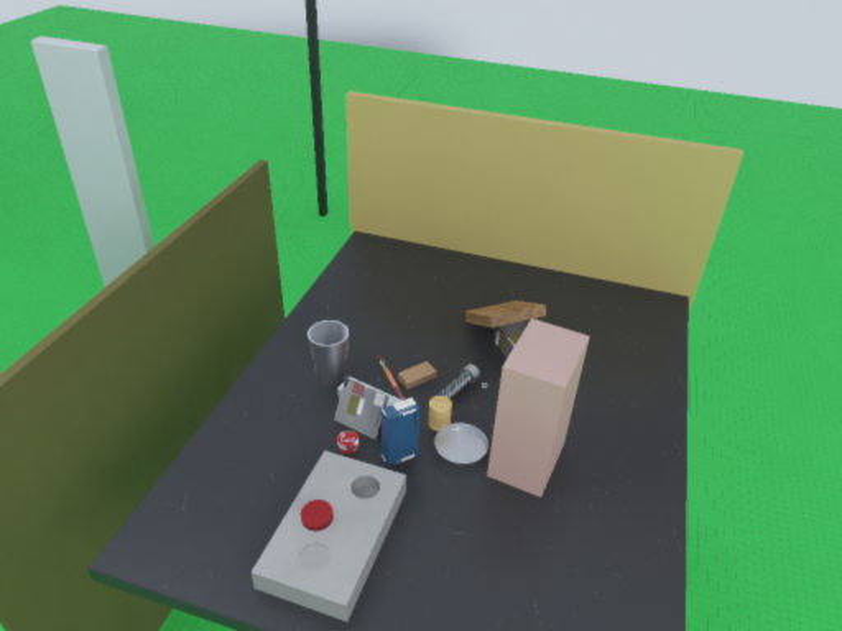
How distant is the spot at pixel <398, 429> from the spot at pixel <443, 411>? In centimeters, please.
10.3
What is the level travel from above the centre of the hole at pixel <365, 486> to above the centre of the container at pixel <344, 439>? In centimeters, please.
11.5
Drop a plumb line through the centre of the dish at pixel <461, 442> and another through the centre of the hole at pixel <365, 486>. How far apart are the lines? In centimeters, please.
18.1
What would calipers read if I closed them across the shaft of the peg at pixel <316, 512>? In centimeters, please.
4.4
